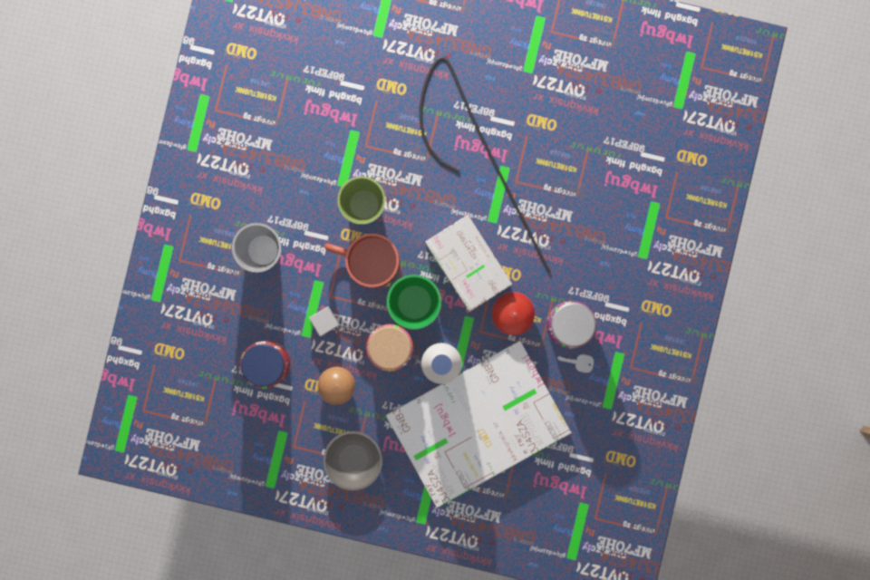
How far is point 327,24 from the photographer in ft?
9.474

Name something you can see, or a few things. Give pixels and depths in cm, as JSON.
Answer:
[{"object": "bottle", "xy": [441, 362], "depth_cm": 271.5}, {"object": "key", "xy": [581, 362], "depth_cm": 287.7}]

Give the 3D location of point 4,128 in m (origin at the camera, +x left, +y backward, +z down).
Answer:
(0.873, -3.836, -0.328)

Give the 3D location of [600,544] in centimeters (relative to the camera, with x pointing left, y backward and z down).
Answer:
(-25.2, -287.6, 38.7)

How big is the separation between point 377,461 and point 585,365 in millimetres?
349

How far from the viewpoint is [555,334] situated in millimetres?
2785

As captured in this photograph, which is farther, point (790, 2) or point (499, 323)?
point (790, 2)

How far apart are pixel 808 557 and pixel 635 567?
41.58 inches

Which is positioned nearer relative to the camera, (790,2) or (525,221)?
(525,221)

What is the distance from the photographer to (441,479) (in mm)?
2849

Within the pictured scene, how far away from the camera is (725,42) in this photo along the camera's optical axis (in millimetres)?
2887

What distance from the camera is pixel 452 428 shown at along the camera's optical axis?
2.850 metres

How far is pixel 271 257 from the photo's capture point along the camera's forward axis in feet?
9.444

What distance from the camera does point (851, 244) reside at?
383.3 centimetres

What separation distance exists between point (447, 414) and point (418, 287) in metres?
0.198

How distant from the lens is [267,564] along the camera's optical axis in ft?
12.542

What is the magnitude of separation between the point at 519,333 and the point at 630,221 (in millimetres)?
244

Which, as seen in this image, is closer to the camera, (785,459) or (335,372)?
(335,372)
